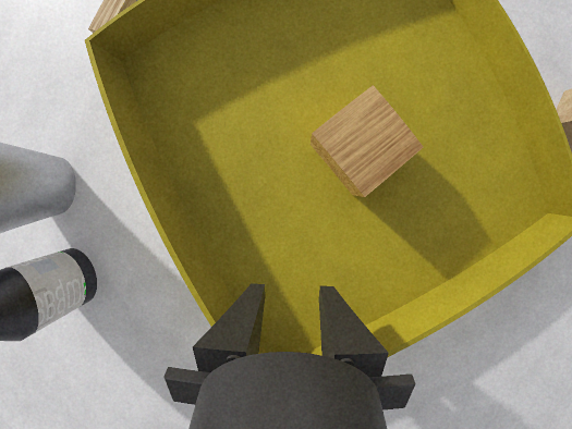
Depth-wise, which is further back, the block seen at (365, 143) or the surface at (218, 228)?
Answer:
The surface at (218, 228) is further.
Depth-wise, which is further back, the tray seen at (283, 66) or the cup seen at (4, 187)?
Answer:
The tray is further.
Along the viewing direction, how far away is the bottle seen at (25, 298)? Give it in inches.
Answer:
I'd estimate 5.2 inches.
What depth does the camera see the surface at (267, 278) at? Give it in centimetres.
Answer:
The surface at (267, 278) sits about 19.5 centimetres away.
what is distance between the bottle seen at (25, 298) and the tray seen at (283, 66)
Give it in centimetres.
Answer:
Roughly 21.3 centimetres.
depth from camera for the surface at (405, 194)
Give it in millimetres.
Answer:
Somewhere near 185 millimetres.
